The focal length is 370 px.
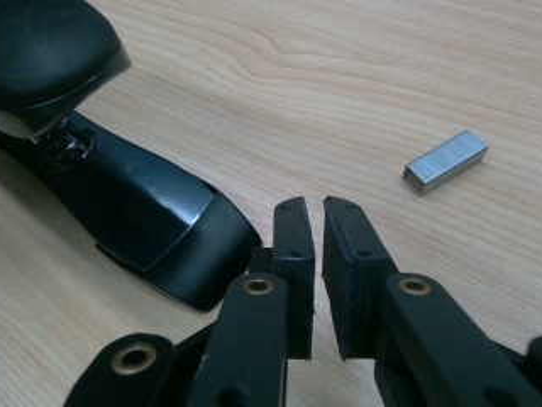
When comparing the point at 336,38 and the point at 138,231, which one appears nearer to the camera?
the point at 138,231

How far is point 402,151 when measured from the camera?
17.2 cm

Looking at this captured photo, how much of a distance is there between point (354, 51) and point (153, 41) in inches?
5.37

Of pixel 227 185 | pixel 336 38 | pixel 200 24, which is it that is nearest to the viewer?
pixel 227 185

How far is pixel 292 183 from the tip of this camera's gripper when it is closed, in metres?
0.062

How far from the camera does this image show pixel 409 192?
16.0 cm

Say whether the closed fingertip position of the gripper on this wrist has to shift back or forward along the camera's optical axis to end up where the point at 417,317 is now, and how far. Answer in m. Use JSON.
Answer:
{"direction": "back", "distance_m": 0.053}

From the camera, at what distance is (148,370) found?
5.4cm

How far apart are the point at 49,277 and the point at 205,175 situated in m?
0.083

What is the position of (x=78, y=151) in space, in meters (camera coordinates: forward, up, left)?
(0.184, 0.025, 0.094)

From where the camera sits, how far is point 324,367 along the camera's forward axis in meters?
0.129

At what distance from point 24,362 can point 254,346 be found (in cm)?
13.9

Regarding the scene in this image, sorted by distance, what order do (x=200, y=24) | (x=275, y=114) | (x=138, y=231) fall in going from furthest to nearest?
1. (x=200, y=24)
2. (x=275, y=114)
3. (x=138, y=231)

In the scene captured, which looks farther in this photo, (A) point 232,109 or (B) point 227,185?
(A) point 232,109

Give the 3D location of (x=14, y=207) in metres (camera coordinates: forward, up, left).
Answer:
(0.192, -0.002, 0.131)

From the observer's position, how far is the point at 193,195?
159mm

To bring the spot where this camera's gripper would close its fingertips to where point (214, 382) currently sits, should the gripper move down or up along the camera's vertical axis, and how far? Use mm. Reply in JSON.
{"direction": "down", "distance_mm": 17}

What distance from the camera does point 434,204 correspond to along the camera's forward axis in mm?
155

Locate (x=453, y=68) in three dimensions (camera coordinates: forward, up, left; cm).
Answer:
(19.5, 7.3, -9.9)

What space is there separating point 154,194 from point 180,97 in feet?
0.260

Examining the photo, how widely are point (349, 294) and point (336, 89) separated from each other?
0.153 m

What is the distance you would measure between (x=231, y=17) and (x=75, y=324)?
0.693 feet

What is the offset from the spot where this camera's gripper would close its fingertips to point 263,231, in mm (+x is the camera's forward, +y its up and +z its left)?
(49, -6, 16)

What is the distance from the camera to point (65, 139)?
0.187 m

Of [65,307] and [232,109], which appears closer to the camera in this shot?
[65,307]

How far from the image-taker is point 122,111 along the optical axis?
0.219m

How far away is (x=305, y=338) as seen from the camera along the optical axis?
7.7 cm
